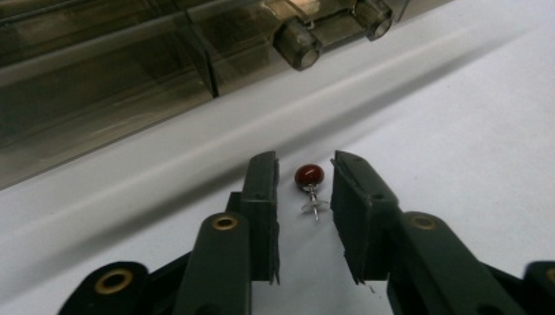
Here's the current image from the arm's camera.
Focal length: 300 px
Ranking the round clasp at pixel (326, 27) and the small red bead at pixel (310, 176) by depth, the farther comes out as the small red bead.
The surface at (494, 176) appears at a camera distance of 13 centimeters.
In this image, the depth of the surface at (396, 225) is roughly 7 centimeters.
